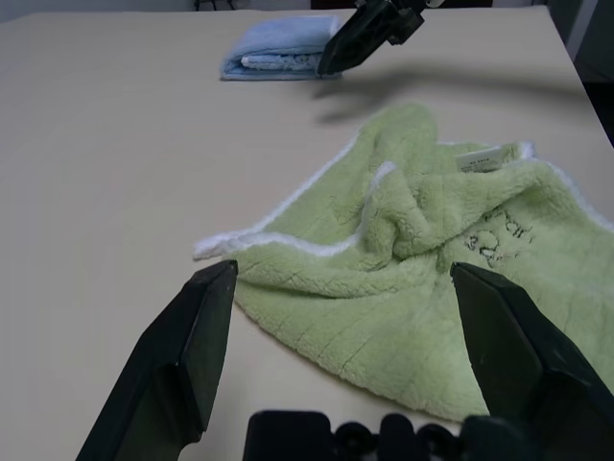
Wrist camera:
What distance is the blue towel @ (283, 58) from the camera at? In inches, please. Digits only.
20.0
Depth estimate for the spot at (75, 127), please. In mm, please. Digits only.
454
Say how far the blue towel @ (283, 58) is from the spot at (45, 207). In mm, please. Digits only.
339
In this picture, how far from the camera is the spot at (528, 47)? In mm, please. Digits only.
536
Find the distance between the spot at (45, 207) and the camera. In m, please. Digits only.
0.334
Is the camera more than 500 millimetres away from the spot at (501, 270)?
no
